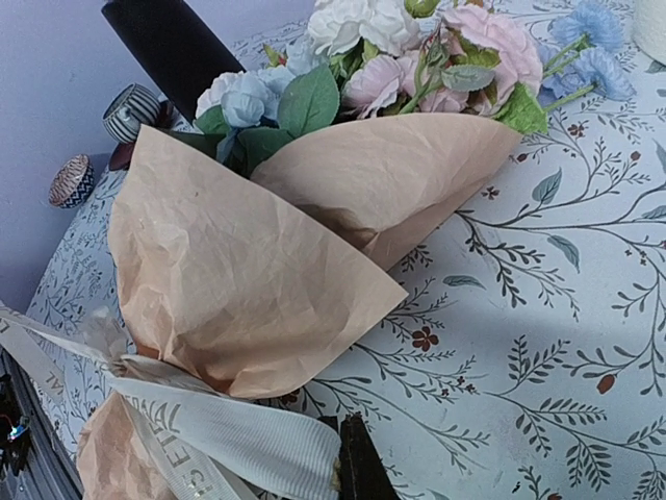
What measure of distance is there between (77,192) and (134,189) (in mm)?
544

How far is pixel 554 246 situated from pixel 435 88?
0.366 ft

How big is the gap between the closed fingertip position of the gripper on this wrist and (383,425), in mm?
90

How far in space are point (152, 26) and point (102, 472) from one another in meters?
0.38

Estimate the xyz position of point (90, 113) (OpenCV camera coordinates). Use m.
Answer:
(-0.515, -0.283, 0.586)

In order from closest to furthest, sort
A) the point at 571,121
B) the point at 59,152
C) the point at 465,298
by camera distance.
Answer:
1. the point at 465,298
2. the point at 571,121
3. the point at 59,152

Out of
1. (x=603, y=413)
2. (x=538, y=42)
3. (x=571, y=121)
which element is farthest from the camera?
(x=538, y=42)

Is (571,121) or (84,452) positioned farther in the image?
(571,121)

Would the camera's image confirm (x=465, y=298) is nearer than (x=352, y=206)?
No

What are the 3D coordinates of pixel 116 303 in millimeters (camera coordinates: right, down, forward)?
(-239, 61, 334)

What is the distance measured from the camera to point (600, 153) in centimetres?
18.6

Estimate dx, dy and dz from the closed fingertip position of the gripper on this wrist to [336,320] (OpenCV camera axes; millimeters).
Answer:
(-1, -23, 46)

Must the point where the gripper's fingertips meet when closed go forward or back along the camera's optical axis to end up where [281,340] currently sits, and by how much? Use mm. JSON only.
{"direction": "forward", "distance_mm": 46}

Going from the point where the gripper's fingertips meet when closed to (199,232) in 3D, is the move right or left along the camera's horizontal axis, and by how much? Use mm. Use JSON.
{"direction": "left", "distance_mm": 53}

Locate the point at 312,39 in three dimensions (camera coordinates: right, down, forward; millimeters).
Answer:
(-15, -142, 212)

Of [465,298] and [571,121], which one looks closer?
[465,298]

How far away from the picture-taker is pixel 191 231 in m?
0.13

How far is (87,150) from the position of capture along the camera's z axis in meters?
0.60

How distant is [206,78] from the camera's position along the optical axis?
13.64 inches

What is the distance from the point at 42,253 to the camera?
542 millimetres

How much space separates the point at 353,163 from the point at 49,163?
27.47 inches

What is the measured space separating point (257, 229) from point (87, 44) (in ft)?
2.52

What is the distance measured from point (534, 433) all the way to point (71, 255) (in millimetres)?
622

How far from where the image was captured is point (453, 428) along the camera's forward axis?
154 millimetres

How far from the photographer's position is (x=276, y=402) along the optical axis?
0.20 metres

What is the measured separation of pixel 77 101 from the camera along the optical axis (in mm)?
556

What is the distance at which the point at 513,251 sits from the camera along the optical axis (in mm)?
186
